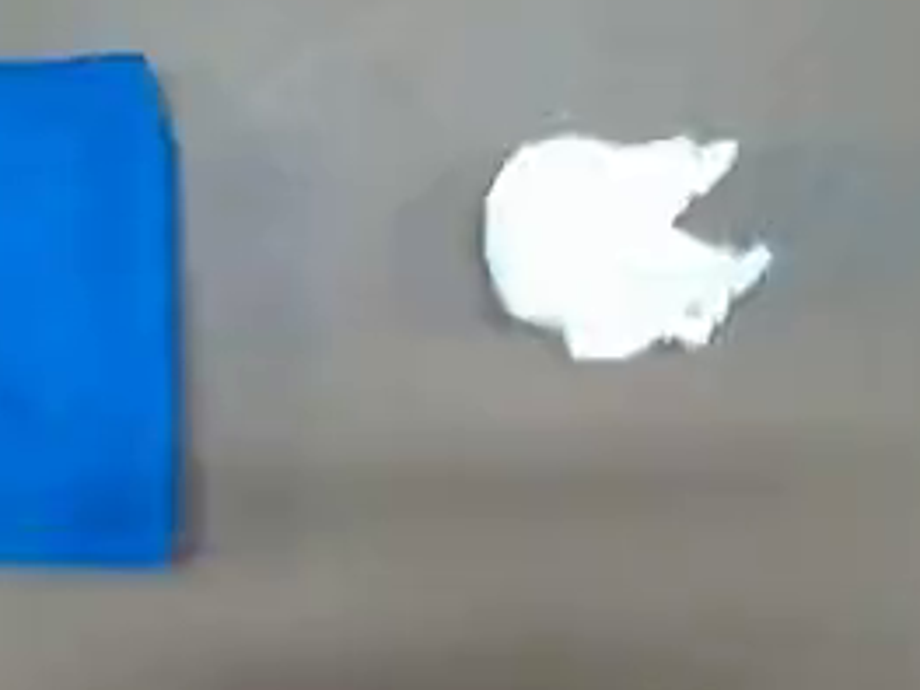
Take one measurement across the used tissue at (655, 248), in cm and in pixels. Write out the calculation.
Actual size ≈ 10.6 cm
Edges: (484, 248), (764, 248)
Size in the image = 764 - 484 = 280 px
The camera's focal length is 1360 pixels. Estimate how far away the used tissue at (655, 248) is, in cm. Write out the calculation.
Distance = focal length × actual size / size in the image = 1360 × 10.6 / 280 = 51.5 cm
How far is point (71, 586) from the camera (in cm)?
52.4
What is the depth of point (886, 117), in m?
0.498
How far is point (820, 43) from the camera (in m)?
0.494
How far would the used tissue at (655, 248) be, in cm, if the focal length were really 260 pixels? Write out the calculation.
Distance = focal length × actual size / size in the image = 260 × 10.6 / 280 = 9.8 cm
